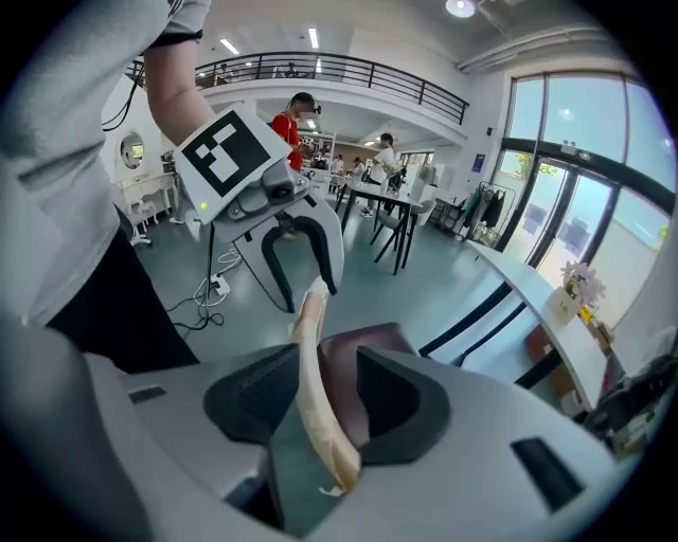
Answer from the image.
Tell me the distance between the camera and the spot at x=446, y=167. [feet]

10.5 ft

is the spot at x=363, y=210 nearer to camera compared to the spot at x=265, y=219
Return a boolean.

false

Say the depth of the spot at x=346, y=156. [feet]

14.8 ft

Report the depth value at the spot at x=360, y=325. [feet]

3.5 ft

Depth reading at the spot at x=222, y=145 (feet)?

0.3 ft

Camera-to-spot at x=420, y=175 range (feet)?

13.4 ft

